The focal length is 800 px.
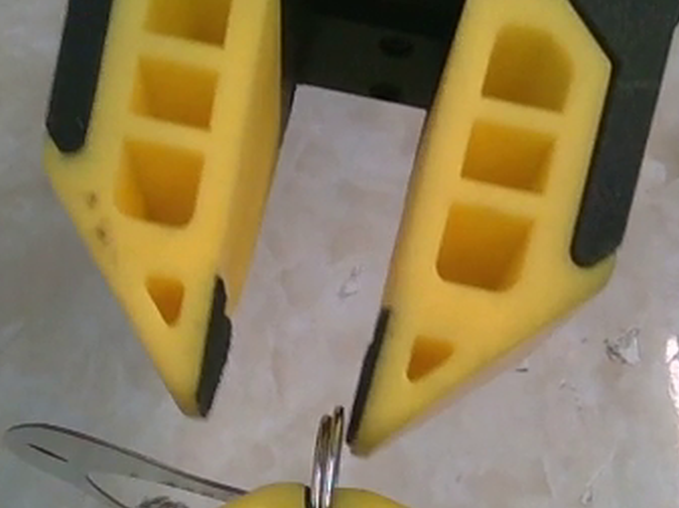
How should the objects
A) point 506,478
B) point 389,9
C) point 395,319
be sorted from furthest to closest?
1. point 506,478
2. point 389,9
3. point 395,319

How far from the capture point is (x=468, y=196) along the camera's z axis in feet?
0.321

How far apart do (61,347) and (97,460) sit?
5.3 centimetres

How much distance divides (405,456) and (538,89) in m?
0.222

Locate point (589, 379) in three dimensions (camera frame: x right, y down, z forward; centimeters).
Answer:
(9.9, 5.0, 31.7)

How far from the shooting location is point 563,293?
0.324 feet

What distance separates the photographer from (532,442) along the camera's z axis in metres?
0.306

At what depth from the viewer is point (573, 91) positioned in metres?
0.100

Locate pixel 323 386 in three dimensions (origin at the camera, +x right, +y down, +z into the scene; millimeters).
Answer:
(-7, 53, 320)

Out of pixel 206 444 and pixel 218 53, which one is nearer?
pixel 218 53

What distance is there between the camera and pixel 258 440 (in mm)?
310

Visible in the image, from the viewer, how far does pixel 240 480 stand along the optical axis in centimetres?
30.3

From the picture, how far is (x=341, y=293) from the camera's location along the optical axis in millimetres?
340

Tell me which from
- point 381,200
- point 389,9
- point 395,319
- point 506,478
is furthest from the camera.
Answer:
point 381,200

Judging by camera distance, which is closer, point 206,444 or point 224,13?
point 224,13

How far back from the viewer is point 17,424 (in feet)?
1.041

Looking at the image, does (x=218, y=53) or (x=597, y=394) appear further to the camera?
(x=597, y=394)

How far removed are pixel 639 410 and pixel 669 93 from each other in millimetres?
164

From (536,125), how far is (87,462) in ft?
0.859

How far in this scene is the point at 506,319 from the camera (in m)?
0.098

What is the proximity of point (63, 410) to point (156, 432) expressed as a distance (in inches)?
1.60

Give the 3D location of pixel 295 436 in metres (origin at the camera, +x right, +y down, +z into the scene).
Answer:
(-0.017, 0.071, 0.311)

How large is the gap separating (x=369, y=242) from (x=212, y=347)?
0.253 meters
